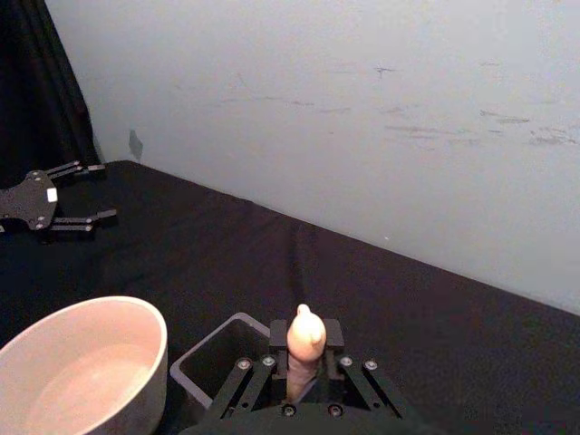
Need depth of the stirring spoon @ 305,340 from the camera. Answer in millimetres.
Around 141 mm
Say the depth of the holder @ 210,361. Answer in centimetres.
Around 20.1 cm
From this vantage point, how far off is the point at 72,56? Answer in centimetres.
Around 82.8 cm
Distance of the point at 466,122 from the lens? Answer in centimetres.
Around 34.5 cm
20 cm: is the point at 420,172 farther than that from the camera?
Yes
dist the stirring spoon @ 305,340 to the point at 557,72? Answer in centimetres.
Around 30.3 cm
